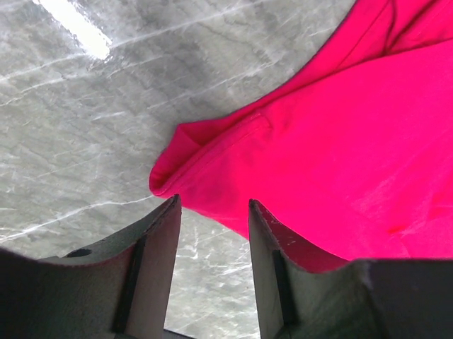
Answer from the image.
**Where does the crimson cloth at column 343, row 151 sit laterally compared with the fingertips?**
right 9.5 cm

**Suppose you drive the end effector forward by 5 cm. Would you still come up short of the crimson cloth at column 343, row 151?**
yes

